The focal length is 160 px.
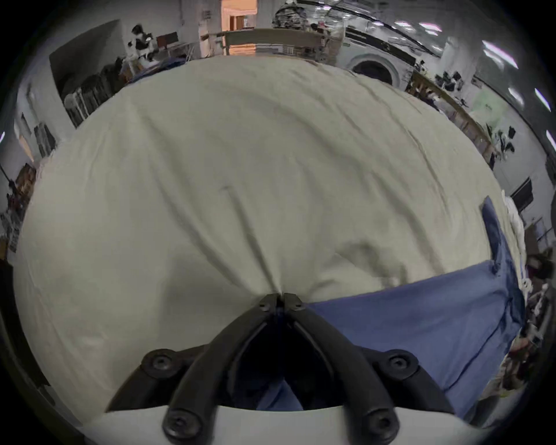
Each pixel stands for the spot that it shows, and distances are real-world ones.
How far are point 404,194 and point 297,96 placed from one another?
0.679 feet

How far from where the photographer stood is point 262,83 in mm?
226

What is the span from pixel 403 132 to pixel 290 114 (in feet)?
0.68

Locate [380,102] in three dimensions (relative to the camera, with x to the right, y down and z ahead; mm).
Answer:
(233, -273, 261)

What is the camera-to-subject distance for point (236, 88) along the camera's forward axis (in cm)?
21.0

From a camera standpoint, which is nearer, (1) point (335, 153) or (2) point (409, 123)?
(1) point (335, 153)

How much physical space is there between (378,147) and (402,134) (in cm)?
11.2

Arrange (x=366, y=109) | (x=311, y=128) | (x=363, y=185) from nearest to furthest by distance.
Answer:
(x=363, y=185) < (x=311, y=128) < (x=366, y=109)

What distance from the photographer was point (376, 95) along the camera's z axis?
28.8 centimetres

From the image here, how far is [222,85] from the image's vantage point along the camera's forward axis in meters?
0.22

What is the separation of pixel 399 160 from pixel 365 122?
0.08 meters

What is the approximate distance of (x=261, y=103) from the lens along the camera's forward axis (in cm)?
18.4

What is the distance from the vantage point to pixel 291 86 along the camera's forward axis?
0.23 m

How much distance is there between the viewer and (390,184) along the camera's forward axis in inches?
5.54

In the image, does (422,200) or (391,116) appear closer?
(422,200)

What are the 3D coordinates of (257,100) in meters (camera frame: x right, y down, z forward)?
(-0.029, -0.173, 0.189)

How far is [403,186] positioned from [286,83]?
0.26 m

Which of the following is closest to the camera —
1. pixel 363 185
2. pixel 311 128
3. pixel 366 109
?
pixel 363 185

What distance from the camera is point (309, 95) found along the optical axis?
0.705 feet

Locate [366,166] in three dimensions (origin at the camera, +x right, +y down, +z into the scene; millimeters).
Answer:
(90, -58, 147)

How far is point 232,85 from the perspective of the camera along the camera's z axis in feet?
0.72

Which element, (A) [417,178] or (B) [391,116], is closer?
(A) [417,178]

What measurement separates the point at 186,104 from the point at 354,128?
0.25m
